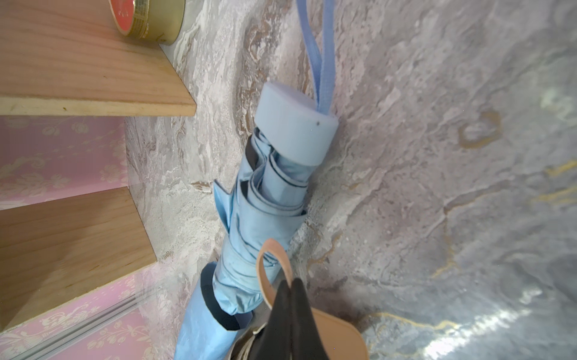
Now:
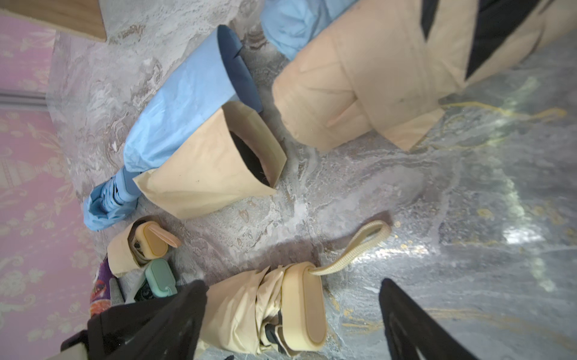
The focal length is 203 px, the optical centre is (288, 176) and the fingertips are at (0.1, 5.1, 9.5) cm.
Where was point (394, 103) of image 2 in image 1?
out of view
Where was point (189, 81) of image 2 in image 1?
[195, 318]
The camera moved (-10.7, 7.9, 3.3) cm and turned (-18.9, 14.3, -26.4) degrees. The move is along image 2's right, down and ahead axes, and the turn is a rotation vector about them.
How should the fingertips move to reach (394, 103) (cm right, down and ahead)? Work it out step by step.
In image 1: out of view, so can't triangulate
Estimated depth ≈ 9.9 cm
Right of the camera ≈ 5.1 cm
Down from the camera ≈ -3.3 cm
Offset = (right, down, depth) − fingertips = (5.1, -3.3, 9.9) − (0.1, 5.1, 9.5) = (5.0, -8.4, 0.4) cm
Between the fingers? no
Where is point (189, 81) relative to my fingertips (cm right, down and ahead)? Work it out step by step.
In image 1: (195, 318)
Lens distortion: small, but non-square pixels can throw off triangulation
Estimated depth ≈ 17.6 cm
Right of the camera ≈ -8.6 cm
Down from the camera ≈ -7.7 cm
Offset = (right, down, depth) − fingertips = (-8.6, -7.7, 17.6) − (0.1, 5.1, 9.5) = (-8.7, -12.8, 8.1) cm
Between the fingers? no
